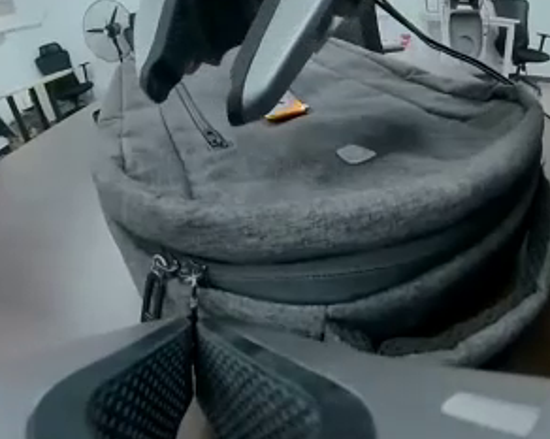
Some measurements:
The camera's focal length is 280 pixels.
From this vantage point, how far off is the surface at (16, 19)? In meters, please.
It's roughly 1.935 meters from the lens.

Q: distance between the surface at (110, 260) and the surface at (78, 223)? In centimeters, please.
approx 6.4 centimeters

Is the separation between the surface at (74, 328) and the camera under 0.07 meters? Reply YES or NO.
NO

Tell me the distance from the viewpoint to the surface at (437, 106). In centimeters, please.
About 22.1 centimeters from the camera.

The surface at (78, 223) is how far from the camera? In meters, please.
Estimated at 0.196 meters.

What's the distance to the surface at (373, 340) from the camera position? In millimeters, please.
115 millimeters or so.

